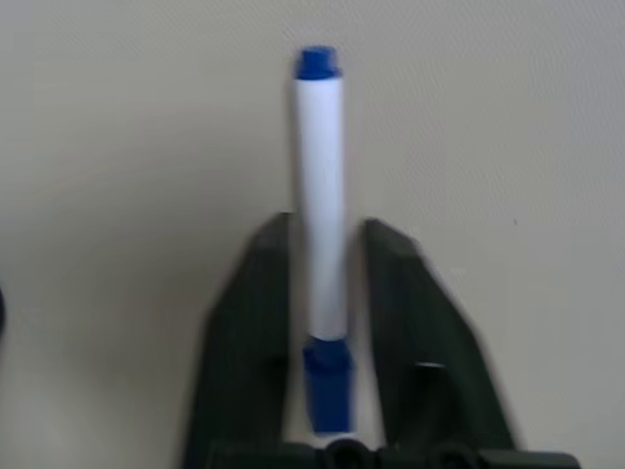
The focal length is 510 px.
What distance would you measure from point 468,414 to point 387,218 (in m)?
0.057

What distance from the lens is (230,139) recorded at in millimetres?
116

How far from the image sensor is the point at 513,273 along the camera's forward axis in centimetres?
13.3

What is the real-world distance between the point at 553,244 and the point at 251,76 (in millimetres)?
84

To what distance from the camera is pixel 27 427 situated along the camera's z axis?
6.37 inches

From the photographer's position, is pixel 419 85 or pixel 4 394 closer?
pixel 419 85

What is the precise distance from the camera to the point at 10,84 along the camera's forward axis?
10.9 cm

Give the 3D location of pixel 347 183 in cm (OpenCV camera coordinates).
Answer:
(0.8, -1.2, 11.9)

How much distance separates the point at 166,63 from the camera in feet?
0.353

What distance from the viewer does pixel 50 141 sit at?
0.116 meters

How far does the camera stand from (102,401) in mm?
156

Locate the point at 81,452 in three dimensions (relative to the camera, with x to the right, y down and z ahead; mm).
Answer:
(-77, 73, 167)

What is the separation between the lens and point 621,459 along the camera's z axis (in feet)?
0.543

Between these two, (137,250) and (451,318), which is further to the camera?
(137,250)

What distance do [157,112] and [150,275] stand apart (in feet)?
0.146

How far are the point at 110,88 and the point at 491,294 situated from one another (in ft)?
0.351

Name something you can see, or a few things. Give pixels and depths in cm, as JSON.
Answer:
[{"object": "white blue-capped marker", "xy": [318, 217], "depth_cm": 11.7}]

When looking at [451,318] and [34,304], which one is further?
[34,304]
